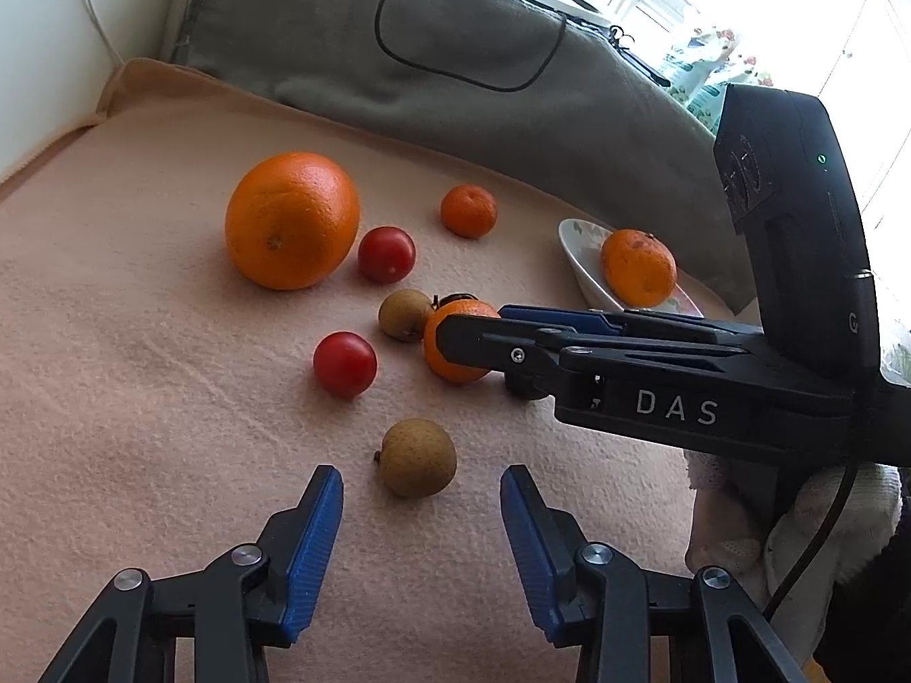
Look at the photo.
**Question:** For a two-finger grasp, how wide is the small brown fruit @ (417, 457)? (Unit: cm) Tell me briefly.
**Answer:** Best guess: 2.6 cm.

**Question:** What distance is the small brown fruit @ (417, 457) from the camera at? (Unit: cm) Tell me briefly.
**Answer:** Close to 13.1 cm.

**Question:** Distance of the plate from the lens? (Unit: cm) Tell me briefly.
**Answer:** 33.6 cm.

